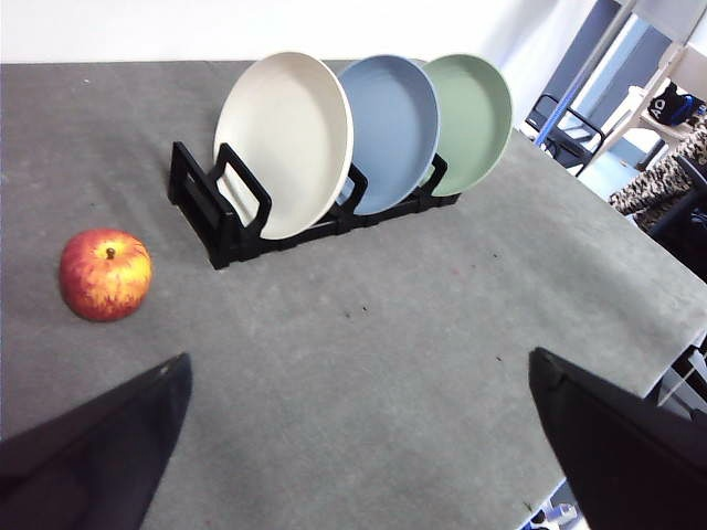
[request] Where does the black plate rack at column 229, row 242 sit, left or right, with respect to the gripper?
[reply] left
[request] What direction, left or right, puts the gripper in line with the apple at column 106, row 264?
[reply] left
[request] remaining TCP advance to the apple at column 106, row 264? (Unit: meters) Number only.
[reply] 0.270
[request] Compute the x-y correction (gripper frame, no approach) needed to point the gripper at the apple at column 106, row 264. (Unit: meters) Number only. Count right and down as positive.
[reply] -0.208, 0.071
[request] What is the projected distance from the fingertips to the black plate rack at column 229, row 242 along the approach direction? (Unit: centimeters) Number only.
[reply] 37.6
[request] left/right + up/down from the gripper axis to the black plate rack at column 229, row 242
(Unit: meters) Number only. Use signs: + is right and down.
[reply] -0.136, 0.086
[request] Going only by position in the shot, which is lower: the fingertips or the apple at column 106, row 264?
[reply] the fingertips
